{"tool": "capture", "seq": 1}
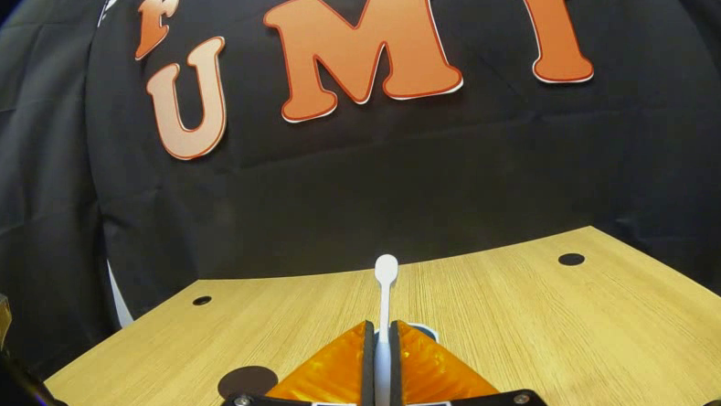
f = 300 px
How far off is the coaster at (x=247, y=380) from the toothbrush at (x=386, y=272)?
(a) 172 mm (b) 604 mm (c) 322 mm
(c) 322 mm
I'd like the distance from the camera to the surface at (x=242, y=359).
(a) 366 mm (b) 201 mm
(a) 366 mm
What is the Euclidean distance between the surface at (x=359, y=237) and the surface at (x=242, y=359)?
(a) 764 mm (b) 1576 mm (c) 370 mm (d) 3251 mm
(c) 370 mm
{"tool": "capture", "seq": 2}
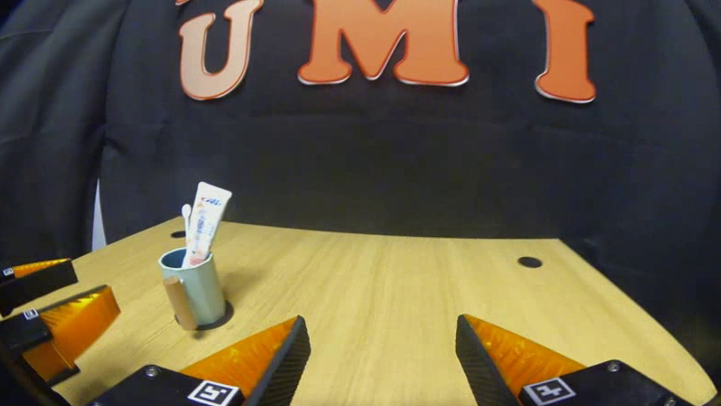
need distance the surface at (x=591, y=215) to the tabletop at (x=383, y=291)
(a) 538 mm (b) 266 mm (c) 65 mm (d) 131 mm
(a) 538 mm
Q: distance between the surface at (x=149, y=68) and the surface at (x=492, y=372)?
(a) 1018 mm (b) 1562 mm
(a) 1018 mm
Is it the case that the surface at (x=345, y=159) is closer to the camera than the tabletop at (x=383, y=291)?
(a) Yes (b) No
(b) No
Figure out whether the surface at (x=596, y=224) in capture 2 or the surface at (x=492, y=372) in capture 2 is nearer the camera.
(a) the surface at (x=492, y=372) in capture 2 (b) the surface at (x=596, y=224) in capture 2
(a) the surface at (x=492, y=372) in capture 2
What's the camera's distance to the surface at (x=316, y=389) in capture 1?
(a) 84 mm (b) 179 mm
(a) 84 mm
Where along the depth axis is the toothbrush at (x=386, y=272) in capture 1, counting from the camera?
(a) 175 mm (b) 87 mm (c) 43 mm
(a) 175 mm
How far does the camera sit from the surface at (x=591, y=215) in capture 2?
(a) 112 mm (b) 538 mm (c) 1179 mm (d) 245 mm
(b) 538 mm
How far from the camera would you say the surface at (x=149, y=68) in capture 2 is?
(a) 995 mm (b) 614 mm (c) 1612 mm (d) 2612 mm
(b) 614 mm
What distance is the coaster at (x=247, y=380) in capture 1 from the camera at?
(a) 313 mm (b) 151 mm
(a) 313 mm
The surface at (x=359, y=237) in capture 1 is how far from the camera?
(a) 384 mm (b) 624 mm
(b) 624 mm
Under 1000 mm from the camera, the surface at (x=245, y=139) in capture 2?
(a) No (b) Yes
(b) Yes
